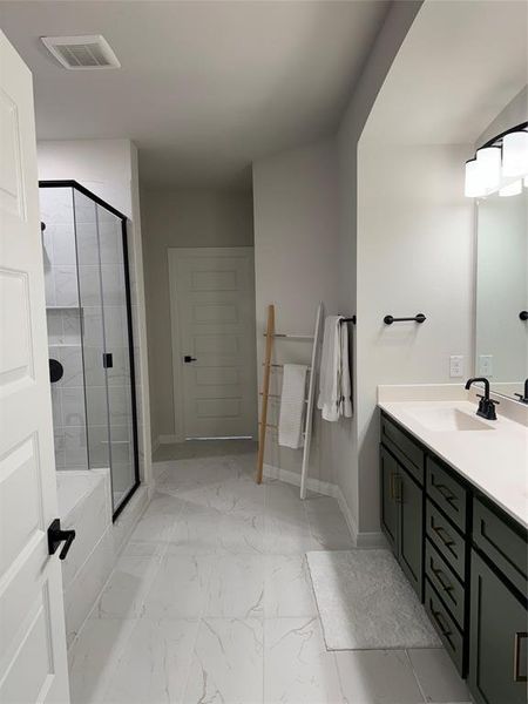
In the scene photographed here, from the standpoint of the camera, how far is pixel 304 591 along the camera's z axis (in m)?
2.29

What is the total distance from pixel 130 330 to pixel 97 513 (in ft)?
4.52

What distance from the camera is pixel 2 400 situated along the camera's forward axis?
3.05 ft

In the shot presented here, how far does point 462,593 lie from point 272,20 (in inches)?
91.0

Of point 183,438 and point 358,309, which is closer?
point 358,309

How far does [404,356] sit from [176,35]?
76.5 inches

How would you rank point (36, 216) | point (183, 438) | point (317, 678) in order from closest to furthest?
point (36, 216)
point (317, 678)
point (183, 438)

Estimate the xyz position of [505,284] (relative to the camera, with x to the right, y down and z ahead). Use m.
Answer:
(1.22, -0.34, 2.28)

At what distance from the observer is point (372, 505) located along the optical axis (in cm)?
270

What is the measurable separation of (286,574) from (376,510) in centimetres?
65

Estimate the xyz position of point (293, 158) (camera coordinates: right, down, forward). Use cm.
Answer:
(23, -148, 346)

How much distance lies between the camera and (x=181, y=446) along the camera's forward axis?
4.82 meters

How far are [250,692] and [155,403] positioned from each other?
348 centimetres

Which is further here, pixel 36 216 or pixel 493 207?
pixel 493 207

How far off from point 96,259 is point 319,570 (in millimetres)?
2289

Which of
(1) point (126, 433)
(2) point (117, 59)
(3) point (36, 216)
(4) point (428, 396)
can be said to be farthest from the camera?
(1) point (126, 433)

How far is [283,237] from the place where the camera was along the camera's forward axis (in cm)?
356

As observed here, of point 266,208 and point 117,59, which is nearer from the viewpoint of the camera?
point 117,59

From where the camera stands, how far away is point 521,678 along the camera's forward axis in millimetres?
1179

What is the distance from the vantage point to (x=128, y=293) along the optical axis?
10.8 ft

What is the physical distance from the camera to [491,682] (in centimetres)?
135

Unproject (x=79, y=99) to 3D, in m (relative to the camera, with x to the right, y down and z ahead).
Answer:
(-1.04, -1.43, 2.55)

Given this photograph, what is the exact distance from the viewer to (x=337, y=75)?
2.33m
